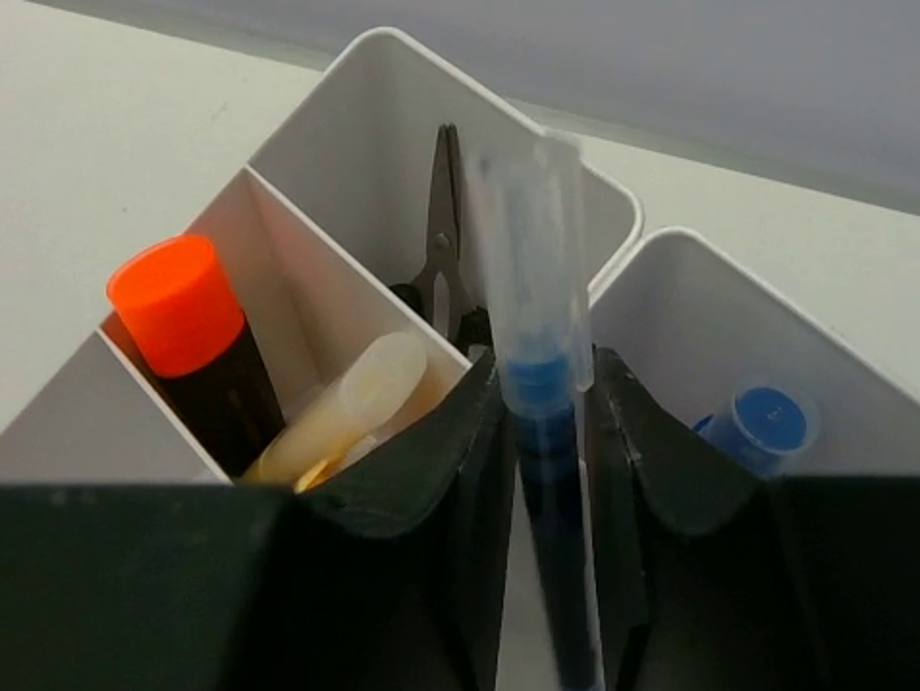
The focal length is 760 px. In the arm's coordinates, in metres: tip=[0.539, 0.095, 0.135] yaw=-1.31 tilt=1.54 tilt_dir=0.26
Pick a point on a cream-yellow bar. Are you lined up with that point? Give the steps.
Cream-yellow bar: pixel (346, 402)
Spot straight below the gripper: (513, 568)
Error right in the image ≈ -0.043 m
Error up in the image ≈ 0.003 m
Image right, in the arm's axes = (cos(yaw), sin(yaw)) = (cos(-1.31), sin(-1.31)) = (0.258, -0.966)
Image up, in the arm's axes = (-sin(yaw), cos(yaw)) = (0.966, 0.258)
Move = error right * image right + error up * image up = -0.043 * (0.258, -0.966) + 0.003 * (0.966, 0.258) = (-0.008, 0.042) m
New position = tip + move = (0.539, 0.095) + (-0.008, 0.042) = (0.531, 0.137) m
Length of the move = sqrt((-0.008)^2 + 0.042^2) = 0.043 m
Lined up (within 0.02 m)? 0.043 >= 0.02, so no
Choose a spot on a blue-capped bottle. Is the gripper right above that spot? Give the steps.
Blue-capped bottle: pixel (770, 423)
Spot straight below the gripper: (513, 568)
Error right in the image ≈ 0.042 m
Error up in the image ≈ -0.012 m, ignoring height (the point only appears above the landing spot because of the viewpoint)
Image right, in the arm's axes = (cos(yaw), sin(yaw)) = (cos(-1.31), sin(-1.31)) = (0.258, -0.966)
Image up, in the arm's axes = (-sin(yaw), cos(yaw)) = (0.966, 0.258)
Move = error right * image right + error up * image up = 0.042 * (0.258, -0.966) + (-0.012) * (0.966, 0.258) = (-0.001, -0.044) m
New position = tip + move = (0.539, 0.095) + (-0.001, -0.044) = (0.538, 0.051) m
Length of the move = sqrt((-0.001)^2 + (-0.044)^2) = 0.044 m
Lined up (within 0.02 m)? 0.044 >= 0.02, so no
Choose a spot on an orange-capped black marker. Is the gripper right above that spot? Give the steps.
Orange-capped black marker: pixel (180, 315)
Spot straight below the gripper: (513, 568)
Error right in the image ≈ -0.087 m
Error up in the image ≈ 0.026 m
Image right, in the arm's axes = (cos(yaw), sin(yaw)) = (cos(-1.31), sin(-1.31)) = (0.258, -0.966)
Image up, in the arm's axes = (-sin(yaw), cos(yaw)) = (0.966, 0.258)
Move = error right * image right + error up * image up = -0.087 * (0.258, -0.966) + 0.026 * (0.966, 0.258) = (0.003, 0.091) m
New position = tip + move = (0.539, 0.095) + (0.003, 0.091) = (0.542, 0.186) m
Length of the move = sqrt(0.003^2 + 0.091^2) = 0.091 m
Lined up (within 0.02 m)? 0.091 >= 0.02, so no
